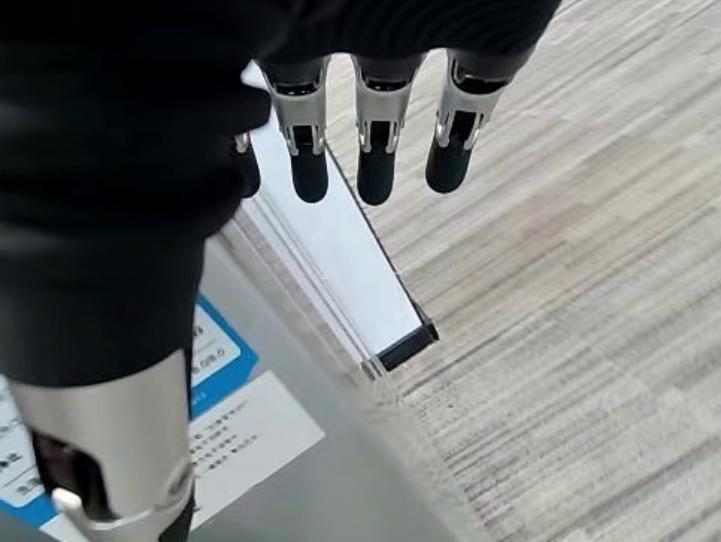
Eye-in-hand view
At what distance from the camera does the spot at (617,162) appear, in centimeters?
95.1 cm.
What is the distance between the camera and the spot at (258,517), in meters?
0.128 m.
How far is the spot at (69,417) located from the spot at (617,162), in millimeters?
1057 mm.
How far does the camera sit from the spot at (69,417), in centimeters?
6.2 cm.
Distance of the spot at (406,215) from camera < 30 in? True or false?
False.
